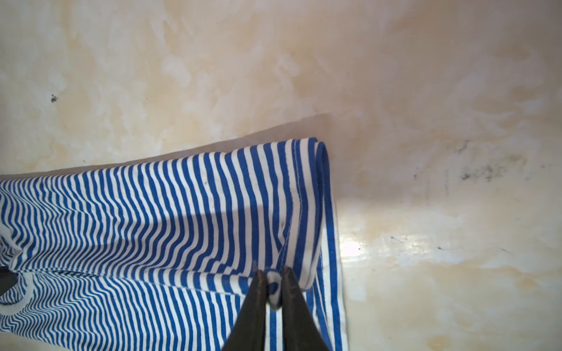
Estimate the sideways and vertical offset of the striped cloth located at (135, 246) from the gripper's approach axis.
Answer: Left: 5.0 inches, down: 1.9 inches.
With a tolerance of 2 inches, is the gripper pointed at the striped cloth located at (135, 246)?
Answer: No.
